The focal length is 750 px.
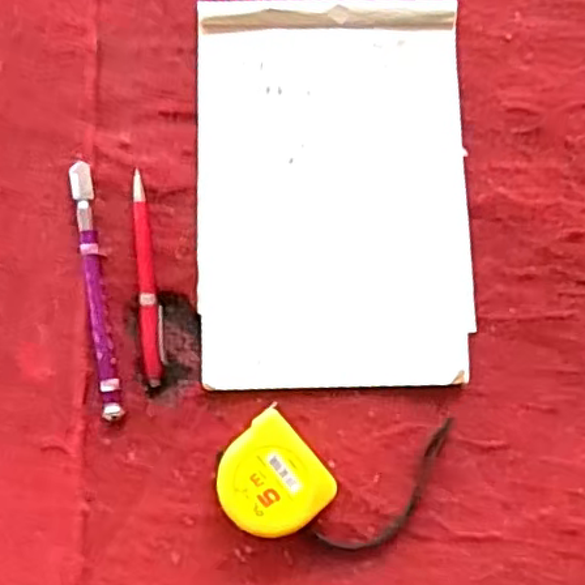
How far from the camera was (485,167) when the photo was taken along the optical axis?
1.707 ft

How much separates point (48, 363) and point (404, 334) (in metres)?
0.235

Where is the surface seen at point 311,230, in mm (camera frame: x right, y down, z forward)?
(13, -42, 505)

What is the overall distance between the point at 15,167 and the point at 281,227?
18.2 centimetres

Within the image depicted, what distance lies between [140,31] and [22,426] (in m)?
0.277

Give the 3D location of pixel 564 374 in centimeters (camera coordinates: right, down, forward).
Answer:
(18.6, 5.6, 50.9)

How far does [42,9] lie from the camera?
518 millimetres

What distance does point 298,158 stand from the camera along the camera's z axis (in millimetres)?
512

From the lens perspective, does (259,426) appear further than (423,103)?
No

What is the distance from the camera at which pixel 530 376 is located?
1.668 feet

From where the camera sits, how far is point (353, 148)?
1.695 ft

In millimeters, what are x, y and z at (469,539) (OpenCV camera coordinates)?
(117, 164, 489)

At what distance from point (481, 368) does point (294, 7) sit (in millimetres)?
277

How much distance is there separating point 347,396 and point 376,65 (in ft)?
0.749

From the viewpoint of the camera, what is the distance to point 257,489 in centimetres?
46.1

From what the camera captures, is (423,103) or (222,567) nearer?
(222,567)

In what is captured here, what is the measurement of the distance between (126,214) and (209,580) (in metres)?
0.246

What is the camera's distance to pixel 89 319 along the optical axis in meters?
0.489

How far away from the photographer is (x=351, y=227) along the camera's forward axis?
508 millimetres

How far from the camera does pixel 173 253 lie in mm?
503
